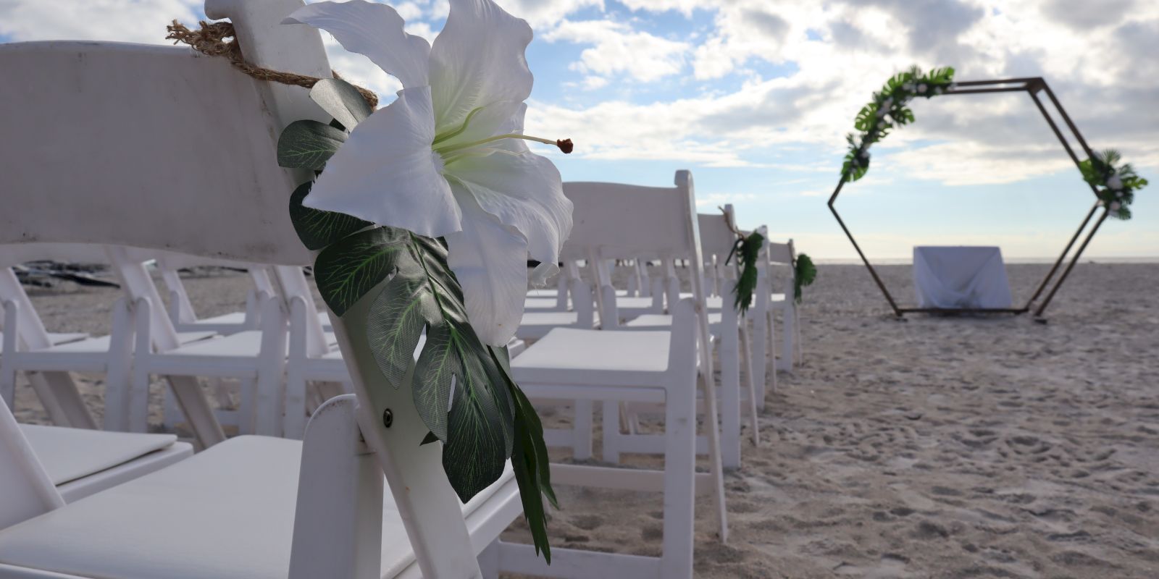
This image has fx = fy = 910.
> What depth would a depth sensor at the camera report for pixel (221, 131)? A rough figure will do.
Approximately 63 cm
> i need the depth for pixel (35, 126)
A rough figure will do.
Approximately 65 cm
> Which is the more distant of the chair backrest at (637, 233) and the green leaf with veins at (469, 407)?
The chair backrest
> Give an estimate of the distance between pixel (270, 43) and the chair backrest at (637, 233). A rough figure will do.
Approximately 122 cm
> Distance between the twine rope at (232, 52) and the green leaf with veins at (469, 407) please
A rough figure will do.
Approximately 28 cm
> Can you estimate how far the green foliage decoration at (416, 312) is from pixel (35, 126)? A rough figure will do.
Approximately 32 cm
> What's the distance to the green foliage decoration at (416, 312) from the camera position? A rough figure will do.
Approximately 59 cm
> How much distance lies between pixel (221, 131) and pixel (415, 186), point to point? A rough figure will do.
Approximately 18 cm
